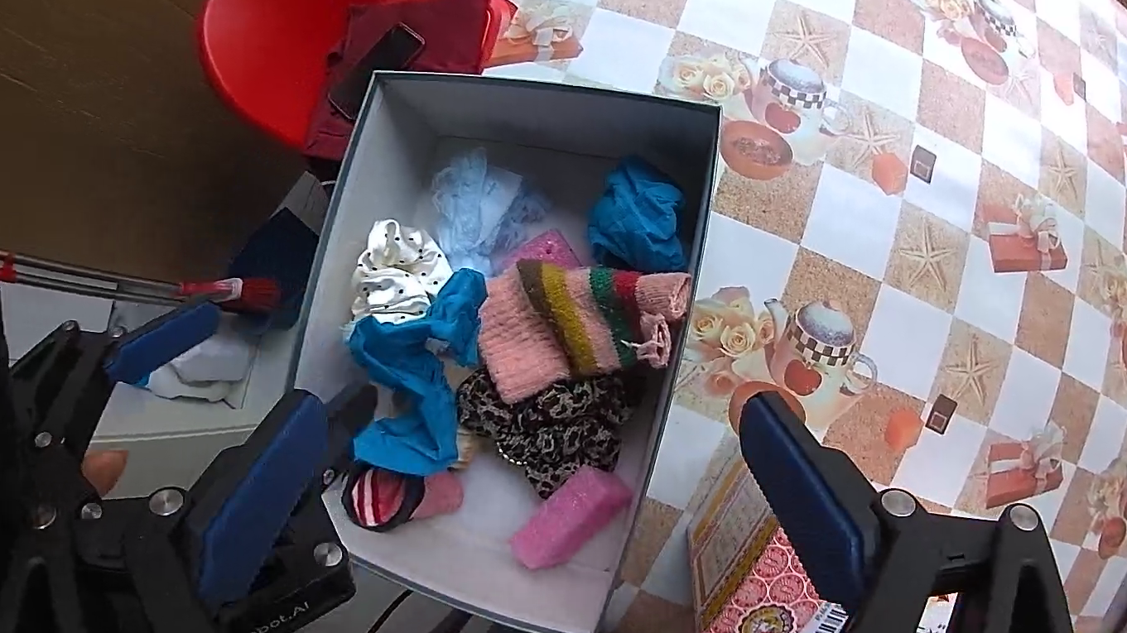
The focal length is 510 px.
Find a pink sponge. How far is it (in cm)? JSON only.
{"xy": [579, 509], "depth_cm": 25.9}
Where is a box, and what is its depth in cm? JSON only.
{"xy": [561, 136], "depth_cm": 32.5}
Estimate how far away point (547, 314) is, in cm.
28.1
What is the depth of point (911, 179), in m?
0.29
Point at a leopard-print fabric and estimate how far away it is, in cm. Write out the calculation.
Position in the image: (565, 427)
Opposite edges: (471, 430), (619, 437)
Size in the image = √((619 − 471)² + (437 − 430)²) = 148 px
Actual size ≈ 8.9 cm
Depth = focal length × actual size / size in the image = 510 × 8.9 / 148 = 30.7 cm
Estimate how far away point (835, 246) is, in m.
0.29
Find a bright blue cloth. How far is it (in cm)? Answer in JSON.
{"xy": [418, 442], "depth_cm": 26.4}
